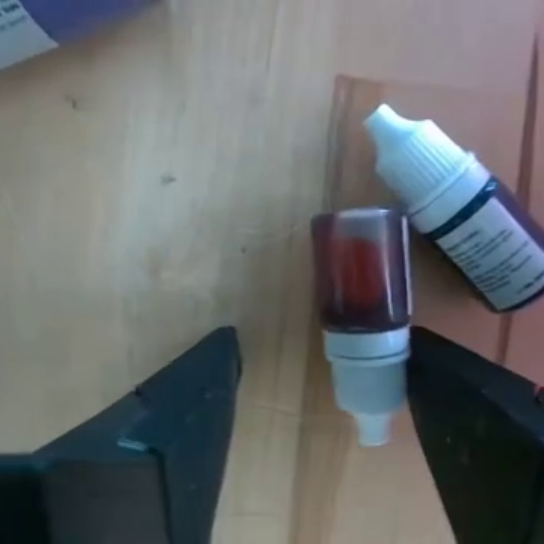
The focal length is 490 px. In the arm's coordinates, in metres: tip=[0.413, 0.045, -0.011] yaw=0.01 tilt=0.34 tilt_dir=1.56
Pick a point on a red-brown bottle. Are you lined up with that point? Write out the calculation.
Red-brown bottle: at (361, 287)
Where the gripper would land: (332, 356)
Gap right in the image ≈ 0.004 m
Gap up in the image ≈ 0.016 m
Image right, in the arm's axes = (cos(yaw), sin(yaw)) = (cos(0.01), sin(0.01)) = (1.000, 0.010)
Image up, in the arm's axes = (-sin(yaw), cos(yaw)) = (-0.010, 1.000)
Move = gap right × image right + gap up × image up = 0.004 × (1.000, 0.010) + 0.016 × (-0.010, 1.000) = (0.004, 0.016) m
Target = tip + move = (0.413, 0.045) + (0.004, 0.016) = (0.417, 0.061) m
Length of the move = √(0.004² + 0.016²) = 0.016 m
Lined up (within 0.02 m)? 0.016 < 0.02, so yes
